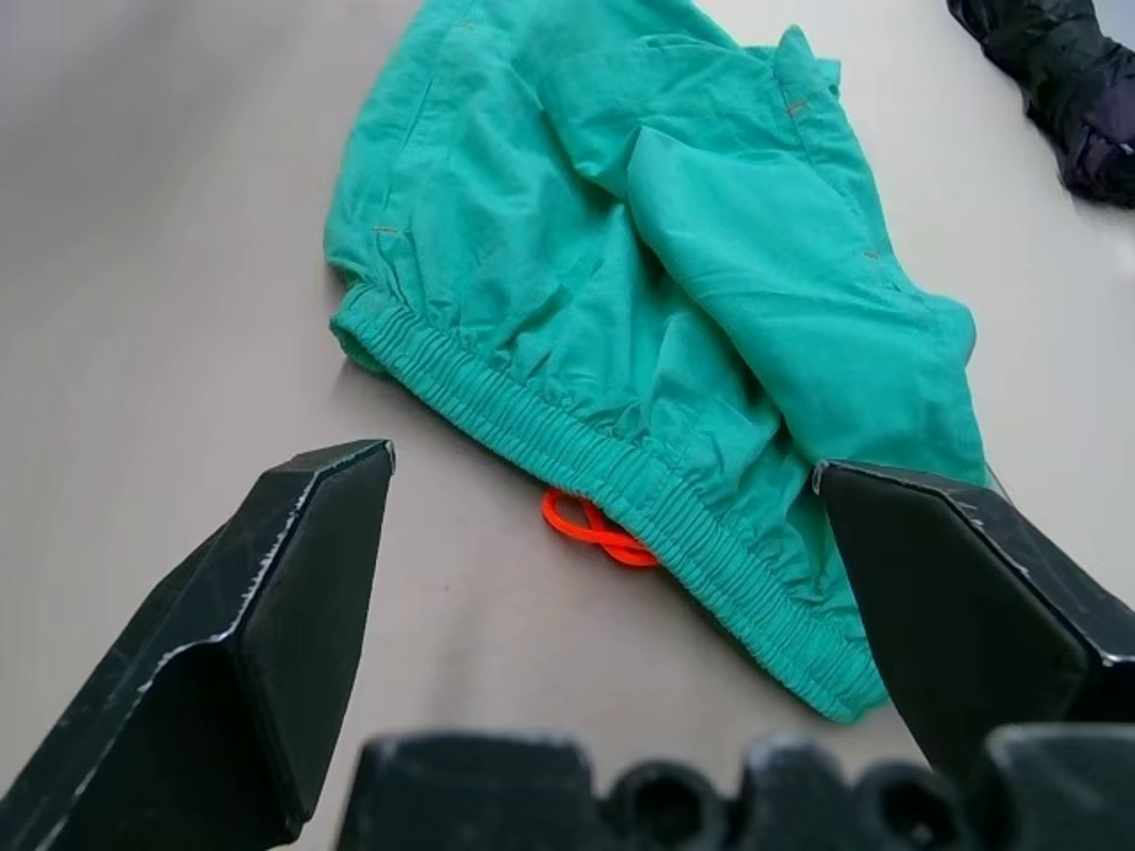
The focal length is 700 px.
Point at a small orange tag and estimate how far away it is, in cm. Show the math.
Position in the image: (593, 527)
Endpoints: (542, 502), (656, 559)
Apparent size = √((656 − 542)² + (559 − 502)²) = 127 px
Physical size ≈ 4.1 cm
Distance = focal length × physical size / apparent size = 700 × 4.1 / 127 = 22.6 cm
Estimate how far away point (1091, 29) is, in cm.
48.0
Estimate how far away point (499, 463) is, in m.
0.240
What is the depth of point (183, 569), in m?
0.062
